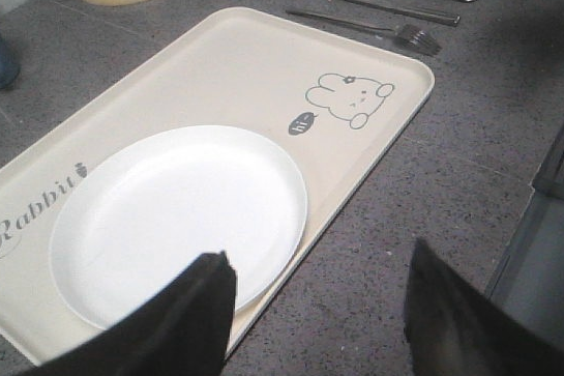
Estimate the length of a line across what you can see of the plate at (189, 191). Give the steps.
Actual span: about 18.0 cm
Edge pixels: (50, 240), (306, 206)
Span in pixels = sqrt((306 - 50)^2 + (240 - 206)^2) = 258 px
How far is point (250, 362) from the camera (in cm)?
31.2
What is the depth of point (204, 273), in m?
0.104
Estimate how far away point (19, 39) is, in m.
0.585
